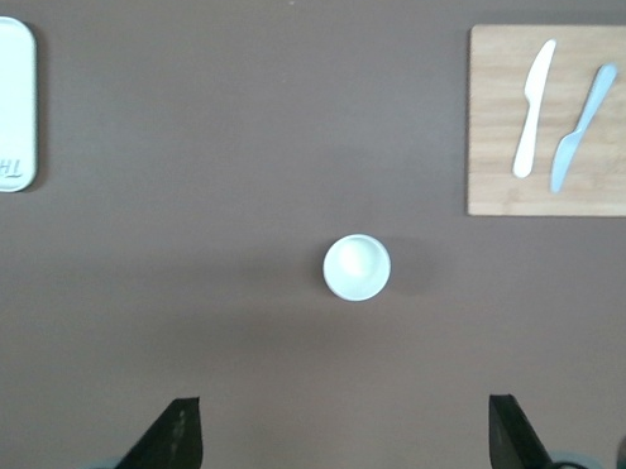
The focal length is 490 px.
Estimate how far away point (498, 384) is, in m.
0.667
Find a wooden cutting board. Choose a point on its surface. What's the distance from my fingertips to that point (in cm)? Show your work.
Where the fingertips would meet: pixel (344, 403), depth ≈ 16.4 cm
Wooden cutting board: pixel (617, 178), depth ≈ 63.4 cm
Ahead = object depth - fingertip depth = 63.4 - 16.4 = 47.0 cm
Right of the fingertips ≈ 32.4 cm
Down from the fingertips ≈ -12.1 cm
Distance = sqrt(ahead^2 + right^2 + down^2) = sqrt(47.0^2 + 32.4^2 + (-12.1)^2) = 58.4 cm
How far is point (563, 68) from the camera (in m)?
0.621
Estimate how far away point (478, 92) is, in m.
0.622
